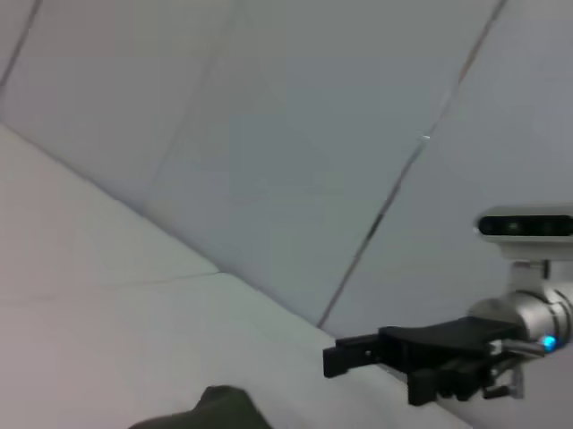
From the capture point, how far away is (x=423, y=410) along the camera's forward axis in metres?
0.69

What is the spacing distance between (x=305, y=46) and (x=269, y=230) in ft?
0.90

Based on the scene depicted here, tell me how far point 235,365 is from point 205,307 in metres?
0.12

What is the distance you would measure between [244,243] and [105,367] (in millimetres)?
395

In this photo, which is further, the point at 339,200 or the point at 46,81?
the point at 46,81

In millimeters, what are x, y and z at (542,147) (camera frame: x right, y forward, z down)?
(325, 685, -88)

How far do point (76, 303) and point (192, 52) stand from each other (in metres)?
0.48

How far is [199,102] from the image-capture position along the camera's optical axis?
84.9 centimetres

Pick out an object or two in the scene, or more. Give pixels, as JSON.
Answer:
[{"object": "shirt", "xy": [225, 406]}]

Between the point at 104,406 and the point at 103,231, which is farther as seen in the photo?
the point at 103,231

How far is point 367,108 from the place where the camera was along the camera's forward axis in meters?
0.76

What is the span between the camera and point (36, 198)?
729mm

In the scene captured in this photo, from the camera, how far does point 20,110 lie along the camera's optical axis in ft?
3.18

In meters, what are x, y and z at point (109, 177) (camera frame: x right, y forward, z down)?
(-0.282, 0.904, -0.066)

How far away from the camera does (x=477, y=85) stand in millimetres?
711

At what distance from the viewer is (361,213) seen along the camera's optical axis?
76.2 centimetres

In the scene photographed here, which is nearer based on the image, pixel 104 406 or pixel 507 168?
pixel 104 406

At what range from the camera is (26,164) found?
851 mm
